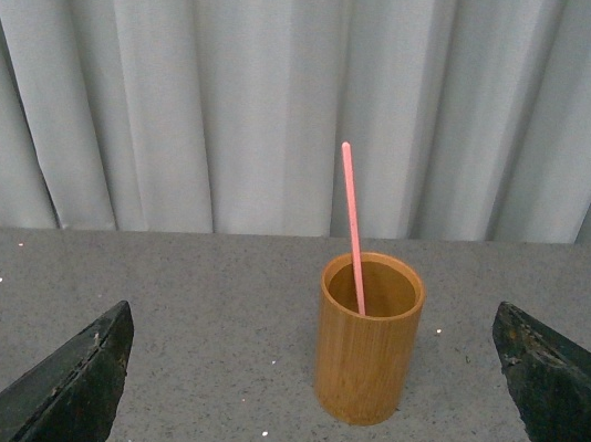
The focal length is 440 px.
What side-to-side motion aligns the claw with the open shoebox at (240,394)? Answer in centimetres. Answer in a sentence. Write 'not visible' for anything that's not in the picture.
not visible
How far laterally do the gripper fingers have to travel to be aligned with the chopstick at (352,225)? Answer in centimetres. Tell me briefly. Write 'not visible' for anything that's not in the picture.
Should be 6.2 cm to the right.
